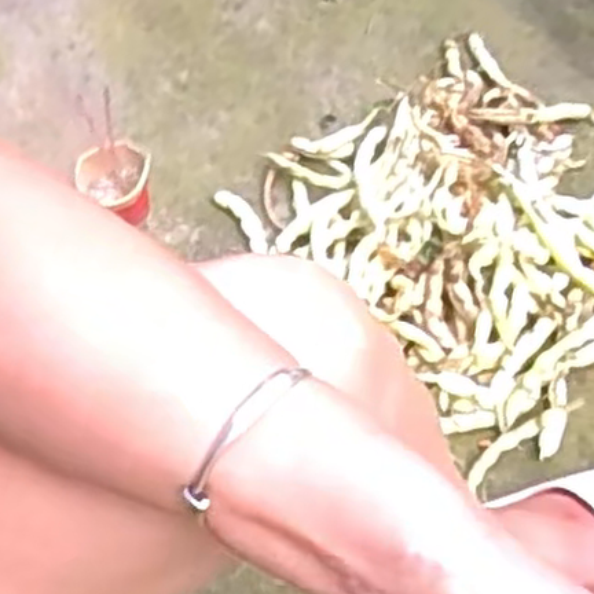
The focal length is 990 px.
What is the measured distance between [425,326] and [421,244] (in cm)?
9.2

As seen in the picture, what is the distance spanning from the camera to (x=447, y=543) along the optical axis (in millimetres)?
287

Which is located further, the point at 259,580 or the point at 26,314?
the point at 259,580

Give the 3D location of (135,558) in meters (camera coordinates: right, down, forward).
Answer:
(-0.058, 0.094, 0.373)

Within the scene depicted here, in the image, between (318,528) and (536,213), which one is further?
(536,213)

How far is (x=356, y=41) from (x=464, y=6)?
137 millimetres

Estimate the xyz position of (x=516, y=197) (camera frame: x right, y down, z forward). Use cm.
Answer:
(19.7, -9.0, 88.0)

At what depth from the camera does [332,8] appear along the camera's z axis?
3.763ft

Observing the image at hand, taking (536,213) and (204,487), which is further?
(536,213)

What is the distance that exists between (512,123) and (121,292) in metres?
0.76

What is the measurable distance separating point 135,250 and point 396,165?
0.65m

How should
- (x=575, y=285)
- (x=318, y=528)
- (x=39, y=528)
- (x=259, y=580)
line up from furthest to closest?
(x=575, y=285) > (x=259, y=580) > (x=39, y=528) > (x=318, y=528)

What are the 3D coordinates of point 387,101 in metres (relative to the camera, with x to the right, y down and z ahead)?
(0.093, -0.203, 1.009)

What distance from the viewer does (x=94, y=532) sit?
360 mm

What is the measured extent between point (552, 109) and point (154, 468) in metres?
0.81

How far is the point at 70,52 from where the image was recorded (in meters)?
1.09

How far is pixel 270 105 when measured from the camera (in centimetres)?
105.9

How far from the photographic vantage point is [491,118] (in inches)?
39.51

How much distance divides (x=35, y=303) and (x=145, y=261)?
0.120 feet

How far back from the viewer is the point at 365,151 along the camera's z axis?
990mm

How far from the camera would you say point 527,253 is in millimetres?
854

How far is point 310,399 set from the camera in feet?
1.02

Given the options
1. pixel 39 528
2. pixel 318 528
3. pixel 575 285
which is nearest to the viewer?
pixel 318 528
